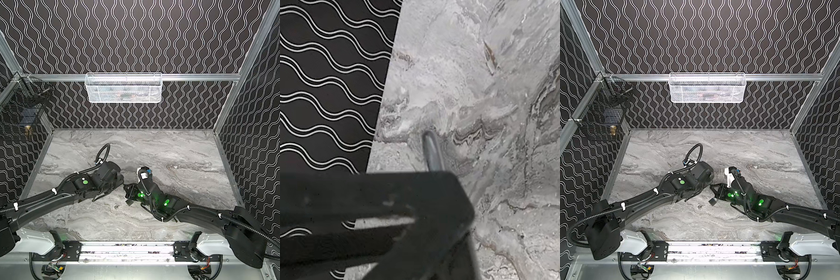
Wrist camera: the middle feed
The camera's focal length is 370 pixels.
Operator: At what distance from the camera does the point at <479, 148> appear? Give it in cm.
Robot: About 38.0 centimeters.
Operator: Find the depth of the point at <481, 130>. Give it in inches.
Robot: About 15.2 inches.
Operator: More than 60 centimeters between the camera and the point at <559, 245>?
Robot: No.
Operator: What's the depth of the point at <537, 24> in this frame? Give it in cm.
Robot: About 35.1 centimeters.
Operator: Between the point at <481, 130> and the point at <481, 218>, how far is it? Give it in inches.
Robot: About 3.4 inches.
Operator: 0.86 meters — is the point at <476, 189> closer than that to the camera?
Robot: Yes.
